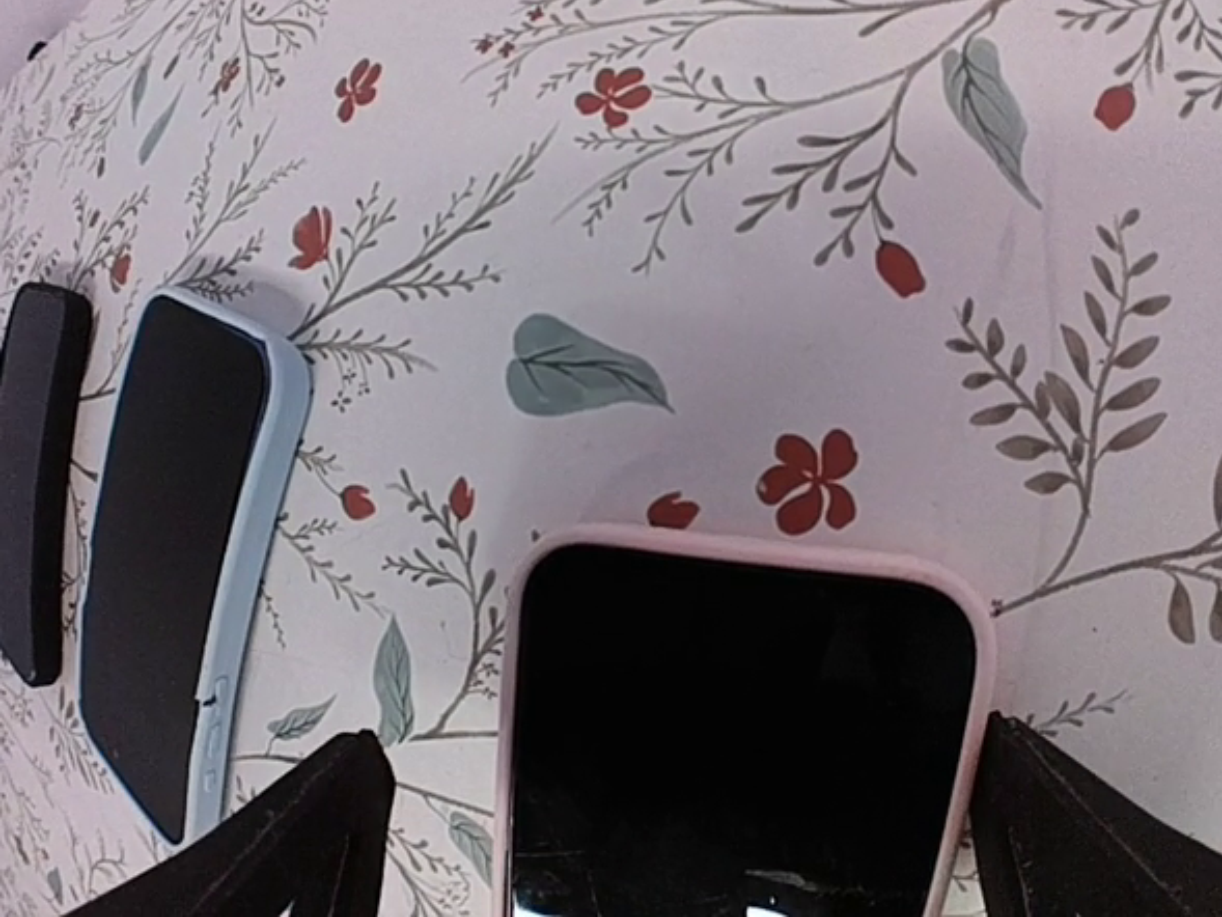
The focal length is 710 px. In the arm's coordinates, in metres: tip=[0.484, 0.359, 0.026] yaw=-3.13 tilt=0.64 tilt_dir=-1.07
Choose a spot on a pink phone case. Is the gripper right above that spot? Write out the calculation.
Pink phone case: at (633, 538)
Going straight down, the gripper lands at: (697, 757)
Gap right in the picture ≈ -0.012 m
Gap up in the picture ≈ 0.034 m
Picture right, in the arm's axes = (cos(yaw), sin(yaw)) = (cos(-3.13), sin(-3.13)) = (-1.000, -0.012)
Picture up, in the arm's axes = (-sin(yaw), cos(yaw)) = (0.012, -1.000)
Move = gap right × picture right + gap up × picture up = -0.012 × (-1.000, -0.012) + 0.034 × (0.012, -1.000) = (0.012, -0.034) m
Target = tip + move = (0.484, 0.359) + (0.012, -0.034) = (0.496, 0.325) m
Length of the move = √(0.012² + (-0.034)²) = 0.036 m
Lined up (within 0.02 m)? 0.036 ≥ 0.02, so no
